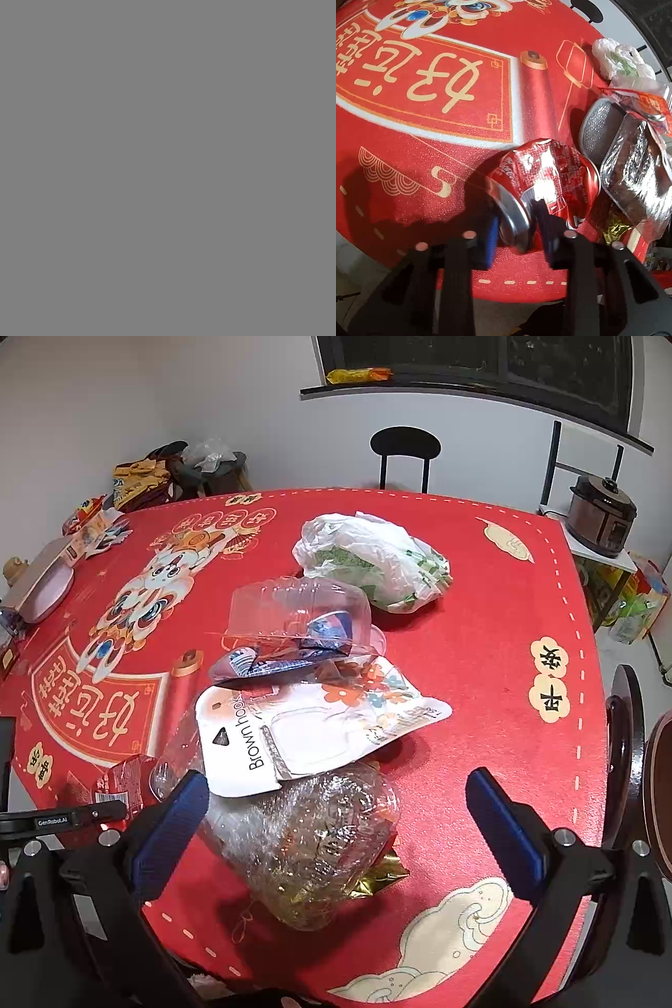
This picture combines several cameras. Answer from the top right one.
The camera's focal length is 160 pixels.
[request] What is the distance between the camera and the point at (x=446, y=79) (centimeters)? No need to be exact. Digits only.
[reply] 15
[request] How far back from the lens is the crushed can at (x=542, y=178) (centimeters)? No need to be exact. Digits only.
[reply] 12
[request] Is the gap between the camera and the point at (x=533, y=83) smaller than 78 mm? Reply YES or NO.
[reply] NO
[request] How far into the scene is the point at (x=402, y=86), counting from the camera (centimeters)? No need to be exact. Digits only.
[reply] 13
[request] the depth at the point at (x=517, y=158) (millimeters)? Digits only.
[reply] 126
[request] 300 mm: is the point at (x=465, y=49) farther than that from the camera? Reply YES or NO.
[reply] NO
